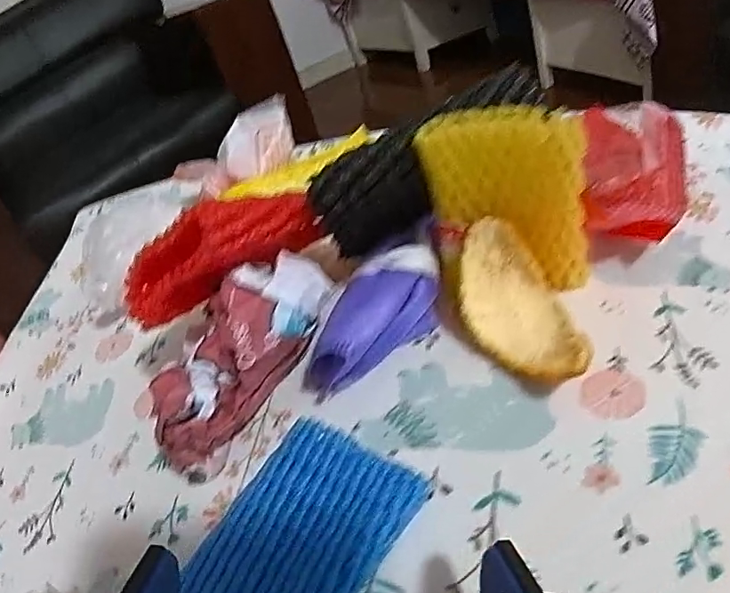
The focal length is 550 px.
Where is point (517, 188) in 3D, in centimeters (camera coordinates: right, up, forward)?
(5.0, 3.7, 17.6)

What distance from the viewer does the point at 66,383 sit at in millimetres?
249

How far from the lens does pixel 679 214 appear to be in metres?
0.197

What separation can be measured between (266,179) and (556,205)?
0.151 metres

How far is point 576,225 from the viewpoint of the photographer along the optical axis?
18.5 centimetres

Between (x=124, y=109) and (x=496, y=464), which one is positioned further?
(x=124, y=109)

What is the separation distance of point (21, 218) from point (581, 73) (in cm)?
162.8

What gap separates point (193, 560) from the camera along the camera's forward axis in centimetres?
14.9

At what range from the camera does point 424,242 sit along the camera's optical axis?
0.212 metres

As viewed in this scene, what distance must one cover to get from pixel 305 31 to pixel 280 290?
82.53 inches

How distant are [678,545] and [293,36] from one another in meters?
2.173

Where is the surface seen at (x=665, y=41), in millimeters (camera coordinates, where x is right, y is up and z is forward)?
(713, 654, 1079)

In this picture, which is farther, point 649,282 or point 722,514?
point 649,282

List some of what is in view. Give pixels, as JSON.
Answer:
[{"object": "blue foam net", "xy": [298, 564]}]

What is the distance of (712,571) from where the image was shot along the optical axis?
0.114m

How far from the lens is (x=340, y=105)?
6.020ft

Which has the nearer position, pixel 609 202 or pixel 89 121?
pixel 609 202

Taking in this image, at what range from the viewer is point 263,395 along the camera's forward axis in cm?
19.7
